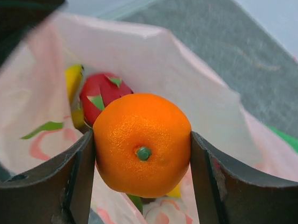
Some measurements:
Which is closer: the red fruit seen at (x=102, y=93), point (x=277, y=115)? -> The red fruit seen at (x=102, y=93)
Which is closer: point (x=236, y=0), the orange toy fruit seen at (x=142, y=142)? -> The orange toy fruit seen at (x=142, y=142)
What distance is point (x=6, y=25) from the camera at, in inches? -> Around 3.9 in
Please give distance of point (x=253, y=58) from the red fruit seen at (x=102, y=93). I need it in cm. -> Around 41.6 cm
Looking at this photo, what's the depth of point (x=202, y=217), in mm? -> Around 112 mm
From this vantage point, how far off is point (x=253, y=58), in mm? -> Around 540 mm
